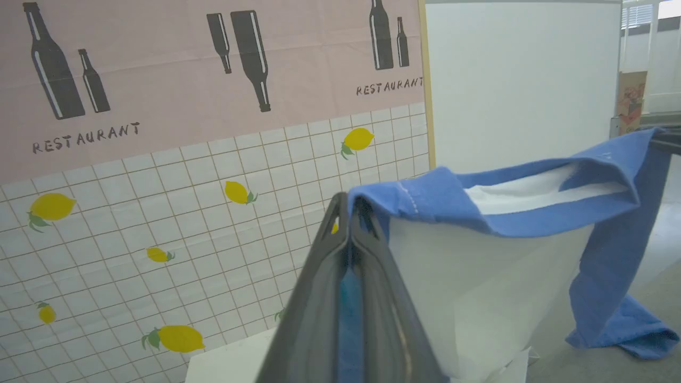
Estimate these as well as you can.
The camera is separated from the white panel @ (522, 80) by 35.5 in.
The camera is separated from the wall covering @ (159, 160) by 18.6 in.
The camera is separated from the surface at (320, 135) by 22.1 in.
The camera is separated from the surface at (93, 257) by 18.8 in.
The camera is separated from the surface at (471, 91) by 33.1 in.
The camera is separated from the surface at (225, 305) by 23.1 in.
